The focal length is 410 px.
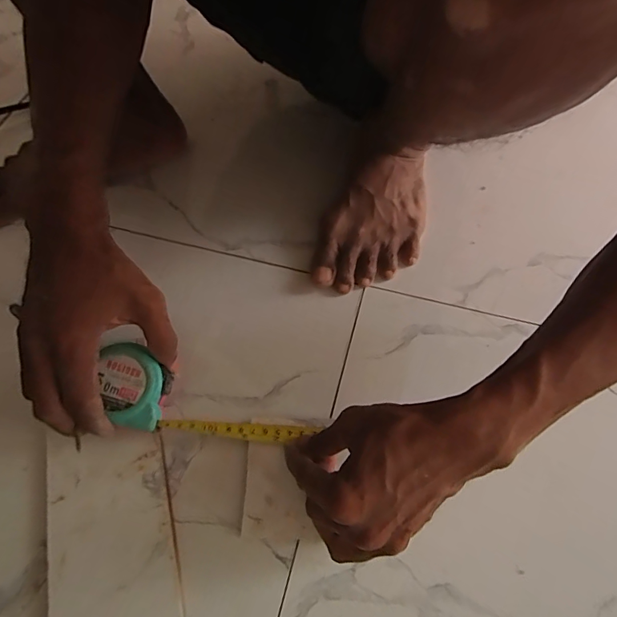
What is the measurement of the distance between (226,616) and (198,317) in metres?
0.25

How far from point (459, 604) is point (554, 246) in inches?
13.87

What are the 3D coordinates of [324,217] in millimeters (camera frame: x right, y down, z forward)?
(17, -94, 428)

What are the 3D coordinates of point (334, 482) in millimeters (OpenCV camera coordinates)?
(16, 108, 249)

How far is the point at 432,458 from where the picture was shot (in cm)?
23.7

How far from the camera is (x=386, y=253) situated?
413 millimetres

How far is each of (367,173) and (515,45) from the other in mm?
294

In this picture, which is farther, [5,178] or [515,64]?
[5,178]

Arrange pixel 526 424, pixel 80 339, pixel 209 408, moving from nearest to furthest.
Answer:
1. pixel 526 424
2. pixel 80 339
3. pixel 209 408

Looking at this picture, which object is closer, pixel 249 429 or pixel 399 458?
pixel 399 458

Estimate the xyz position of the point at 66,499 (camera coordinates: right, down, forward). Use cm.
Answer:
(-18.7, 14.8, 31.2)

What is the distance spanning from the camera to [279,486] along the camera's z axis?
1.040ft

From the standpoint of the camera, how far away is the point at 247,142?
68.1cm

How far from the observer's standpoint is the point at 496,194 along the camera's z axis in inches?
18.56

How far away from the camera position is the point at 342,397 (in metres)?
0.36

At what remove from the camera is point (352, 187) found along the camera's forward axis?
41.7 cm

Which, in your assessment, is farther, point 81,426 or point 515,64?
point 81,426

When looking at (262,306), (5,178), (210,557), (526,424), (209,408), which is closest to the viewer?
(526,424)

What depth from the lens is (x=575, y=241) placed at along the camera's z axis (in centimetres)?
43.0

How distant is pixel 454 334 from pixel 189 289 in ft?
0.87

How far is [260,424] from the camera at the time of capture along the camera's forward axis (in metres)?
0.34

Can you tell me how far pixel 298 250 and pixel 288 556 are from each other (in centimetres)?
28.2

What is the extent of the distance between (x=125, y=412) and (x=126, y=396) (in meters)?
0.01
